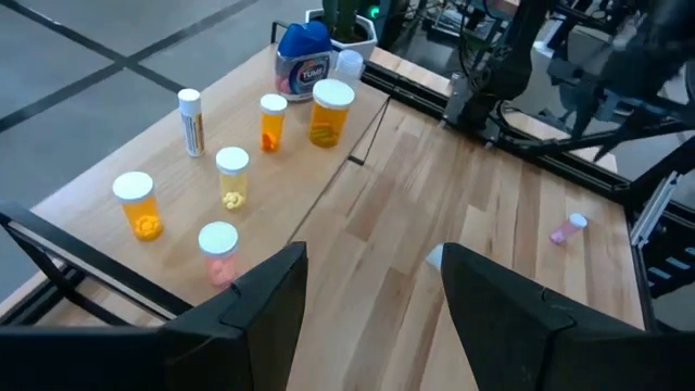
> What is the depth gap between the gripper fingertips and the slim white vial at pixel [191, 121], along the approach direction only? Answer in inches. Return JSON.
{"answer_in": 9.4}
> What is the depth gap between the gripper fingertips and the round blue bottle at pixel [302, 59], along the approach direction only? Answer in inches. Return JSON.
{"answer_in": 13.6}
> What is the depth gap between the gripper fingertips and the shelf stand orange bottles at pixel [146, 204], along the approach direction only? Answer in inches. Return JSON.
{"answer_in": 6.1}
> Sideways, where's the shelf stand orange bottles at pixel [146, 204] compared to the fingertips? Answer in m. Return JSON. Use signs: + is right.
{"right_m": -0.168}
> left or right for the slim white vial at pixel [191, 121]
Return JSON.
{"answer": "left"}
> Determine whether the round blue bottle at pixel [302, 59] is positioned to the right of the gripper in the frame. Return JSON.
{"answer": false}
